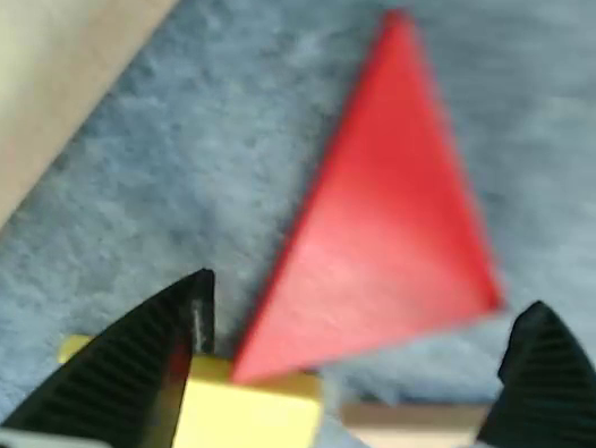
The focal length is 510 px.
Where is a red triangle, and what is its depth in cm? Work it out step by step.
Pixel: (381, 214)
Edge pixels: (308, 194), (497, 278)
Apparent span = sqrt((497 - 308)^2 + (278 - 194)^2) = 207 px
Actual span ≈ 4.4 cm
Distance = focal length * actual span / apparent span = 510 * 4.4 / 207 = 10.8 cm
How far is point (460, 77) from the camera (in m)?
0.10
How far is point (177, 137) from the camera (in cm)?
10.9
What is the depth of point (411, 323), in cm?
11.6
